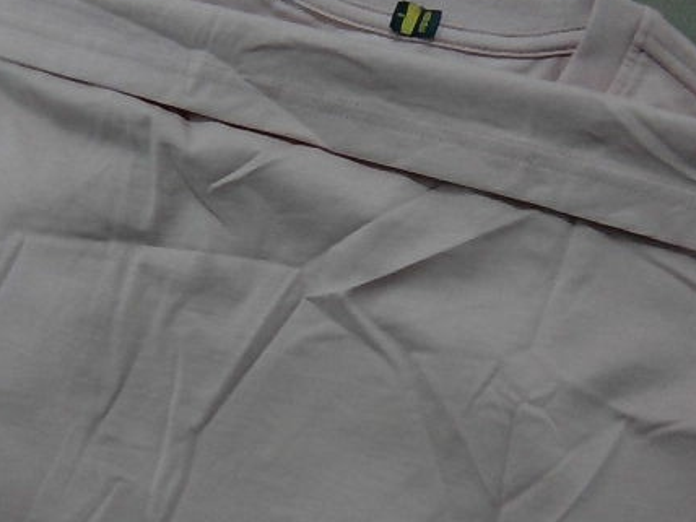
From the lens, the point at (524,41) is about 10.6 inches away.
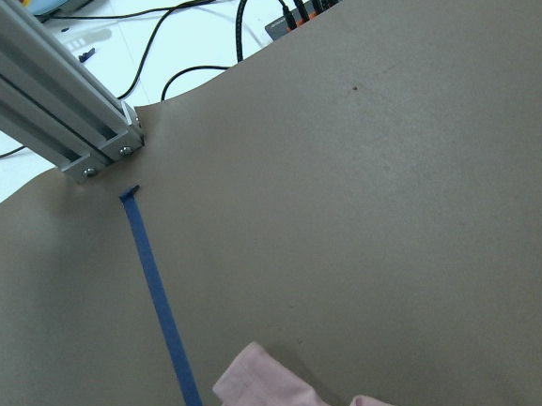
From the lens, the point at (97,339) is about 11.5 inches away.
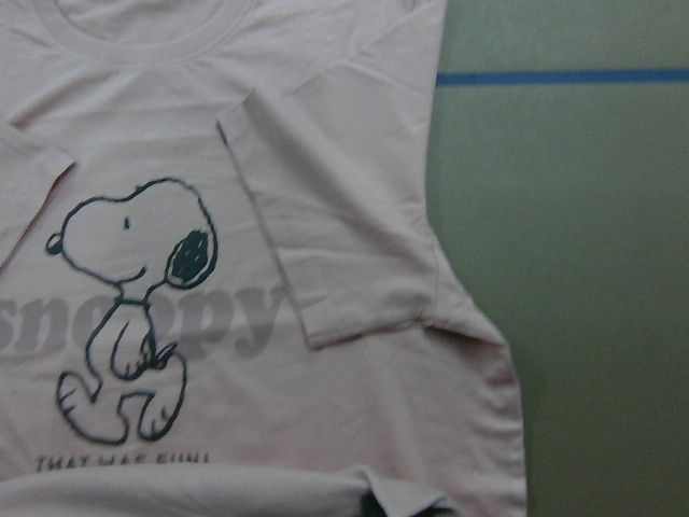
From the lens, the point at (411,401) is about 11.7 inches away.
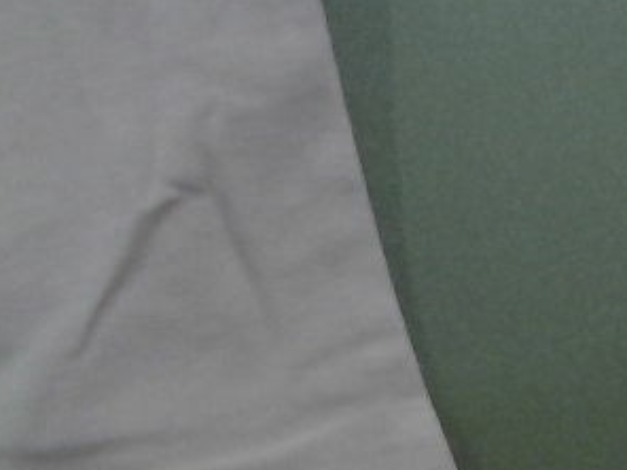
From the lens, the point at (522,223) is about 6.4 inches away.
